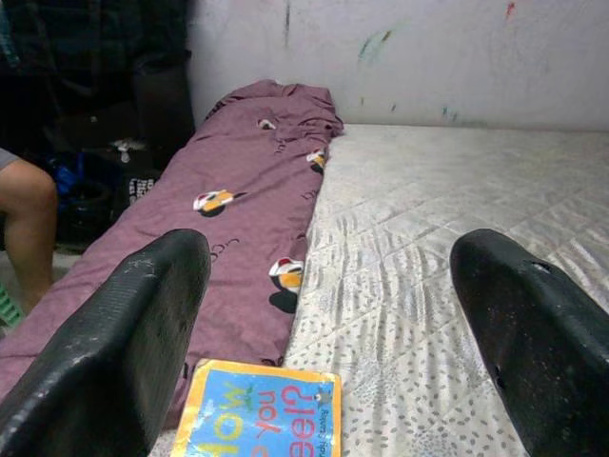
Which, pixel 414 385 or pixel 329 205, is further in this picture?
pixel 329 205

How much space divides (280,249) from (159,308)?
0.660 metres

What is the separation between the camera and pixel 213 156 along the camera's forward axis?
1095mm

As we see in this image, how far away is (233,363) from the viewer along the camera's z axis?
1.623ft

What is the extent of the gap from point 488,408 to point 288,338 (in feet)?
0.896

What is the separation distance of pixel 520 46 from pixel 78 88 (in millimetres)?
1392

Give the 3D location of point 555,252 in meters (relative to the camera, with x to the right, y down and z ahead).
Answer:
(0.480, 0.047, 0.741)

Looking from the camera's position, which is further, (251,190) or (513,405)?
(251,190)

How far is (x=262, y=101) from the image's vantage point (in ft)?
4.416

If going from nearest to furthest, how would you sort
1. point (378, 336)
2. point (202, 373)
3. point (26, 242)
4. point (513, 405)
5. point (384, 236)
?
point (513, 405)
point (202, 373)
point (378, 336)
point (384, 236)
point (26, 242)

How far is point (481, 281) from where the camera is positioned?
0.284 feet

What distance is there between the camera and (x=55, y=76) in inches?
43.88

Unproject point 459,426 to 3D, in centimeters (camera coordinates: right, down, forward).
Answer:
(18.0, 23.2, 45.3)

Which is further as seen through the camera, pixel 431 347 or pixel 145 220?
pixel 145 220

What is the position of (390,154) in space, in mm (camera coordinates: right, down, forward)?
(259, -226, 1185)

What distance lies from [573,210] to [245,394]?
83.9 cm

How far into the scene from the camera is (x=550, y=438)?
0.065 metres

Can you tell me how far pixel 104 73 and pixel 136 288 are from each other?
124.1cm

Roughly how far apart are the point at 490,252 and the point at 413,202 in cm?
86.9

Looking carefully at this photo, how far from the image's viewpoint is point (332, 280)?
0.683 m

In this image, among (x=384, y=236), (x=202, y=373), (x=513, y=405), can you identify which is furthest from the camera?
(x=384, y=236)

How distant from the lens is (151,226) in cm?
82.7

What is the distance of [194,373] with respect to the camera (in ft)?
1.564
